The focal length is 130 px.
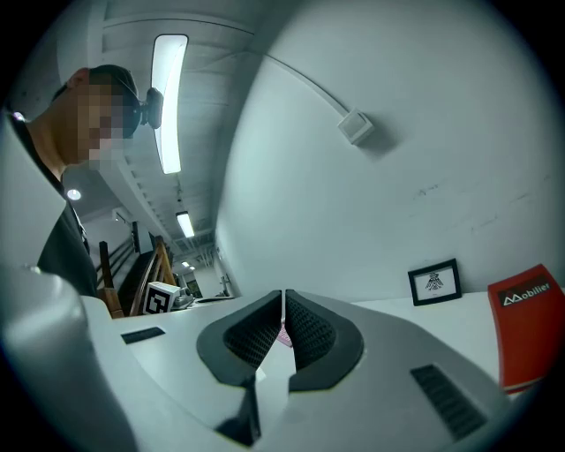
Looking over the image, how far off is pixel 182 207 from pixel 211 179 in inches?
36.21

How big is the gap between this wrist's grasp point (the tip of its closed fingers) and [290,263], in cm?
76.9

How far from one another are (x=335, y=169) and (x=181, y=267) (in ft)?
16.803

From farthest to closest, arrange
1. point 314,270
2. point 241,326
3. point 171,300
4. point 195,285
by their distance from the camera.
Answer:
point 195,285
point 314,270
point 171,300
point 241,326

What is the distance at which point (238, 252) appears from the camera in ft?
5.968

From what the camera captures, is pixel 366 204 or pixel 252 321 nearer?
pixel 252 321

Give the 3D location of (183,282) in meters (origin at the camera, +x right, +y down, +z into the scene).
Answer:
(-3.545, 2.066, 3.993)

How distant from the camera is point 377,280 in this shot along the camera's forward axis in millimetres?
416

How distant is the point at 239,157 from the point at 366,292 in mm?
1269

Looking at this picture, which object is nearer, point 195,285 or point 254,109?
point 254,109

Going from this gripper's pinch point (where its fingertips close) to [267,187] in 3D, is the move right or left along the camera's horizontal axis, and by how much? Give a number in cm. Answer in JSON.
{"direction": "left", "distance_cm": 7.7}

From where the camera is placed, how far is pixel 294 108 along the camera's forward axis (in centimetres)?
49.9

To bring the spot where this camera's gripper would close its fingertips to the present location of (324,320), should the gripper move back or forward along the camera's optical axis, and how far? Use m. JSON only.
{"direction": "back", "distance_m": 0.043}

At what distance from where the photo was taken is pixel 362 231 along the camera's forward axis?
43.4cm

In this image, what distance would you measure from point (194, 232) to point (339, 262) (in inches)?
142.18

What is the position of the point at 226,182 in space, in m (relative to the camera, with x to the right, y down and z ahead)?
(-0.652, -0.513, 1.491)

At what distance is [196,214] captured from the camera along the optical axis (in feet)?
9.092

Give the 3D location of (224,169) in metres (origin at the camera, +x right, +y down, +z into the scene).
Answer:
(-0.666, -0.665, 1.445)

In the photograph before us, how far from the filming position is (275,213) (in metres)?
0.837

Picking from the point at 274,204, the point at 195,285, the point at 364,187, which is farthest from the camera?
the point at 195,285

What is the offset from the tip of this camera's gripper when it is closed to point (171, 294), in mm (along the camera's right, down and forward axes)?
(-216, 88, 102)

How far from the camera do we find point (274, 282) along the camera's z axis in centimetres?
112.2

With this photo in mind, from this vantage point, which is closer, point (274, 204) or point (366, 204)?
point (366, 204)

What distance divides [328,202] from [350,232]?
145 millimetres

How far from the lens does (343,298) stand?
22.05 inches

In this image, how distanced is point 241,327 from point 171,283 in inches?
119.00

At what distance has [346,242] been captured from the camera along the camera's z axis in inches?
19.57
